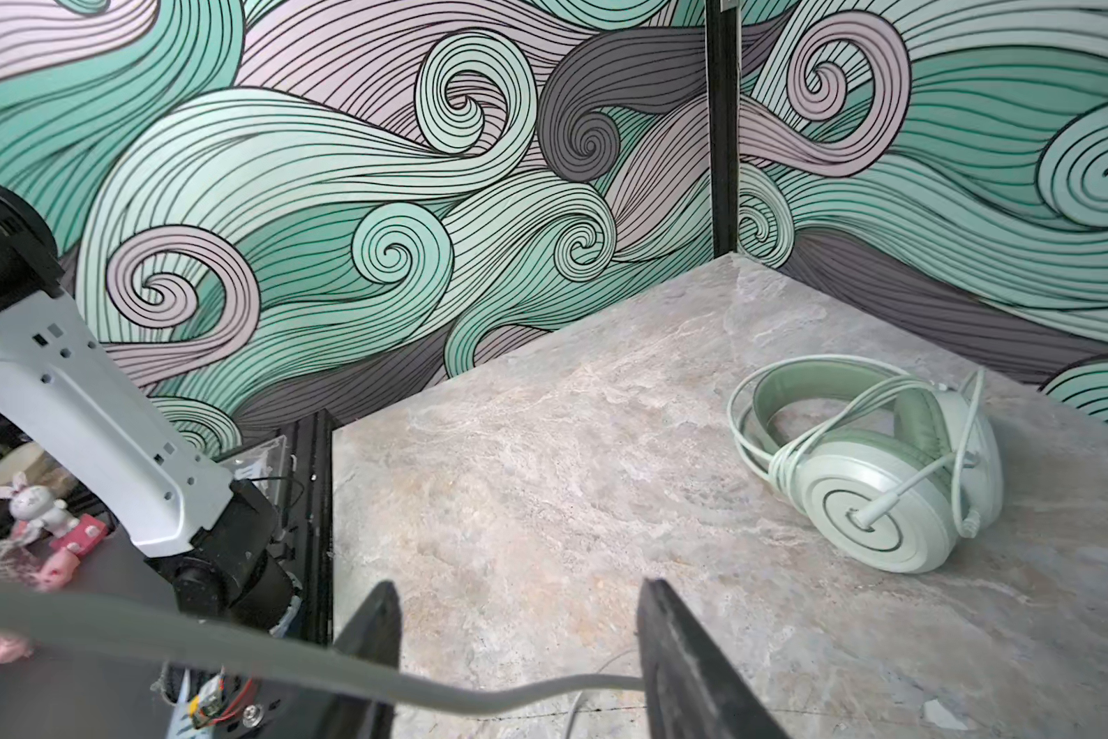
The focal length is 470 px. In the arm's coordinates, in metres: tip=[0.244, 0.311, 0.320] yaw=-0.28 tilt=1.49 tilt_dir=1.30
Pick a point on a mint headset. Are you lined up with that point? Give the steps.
Mint headset: pixel (845, 471)
Going straight down, the gripper lands: below the image
Error right in the image ≈ 0.204 m
Error up in the image ≈ 0.192 m
Image right, in the arm's axes = (cos(yaw), sin(yaw)) = (cos(-0.28), sin(-0.28)) = (0.961, -0.276)
Image up, in the arm's axes = (-sin(yaw), cos(yaw)) = (0.276, 0.961)
Move = error right * image right + error up * image up = 0.204 * (0.961, -0.276) + 0.192 * (0.276, 0.961) = (0.249, 0.128) m
Goal = tip + move = (0.244, 0.311) + (0.249, 0.128) = (0.493, 0.439) m
Distance to move = sqrt(0.249^2 + 0.128^2) = 0.280 m
Lined up (within 0.02 m)? 0.280 >= 0.02, so no
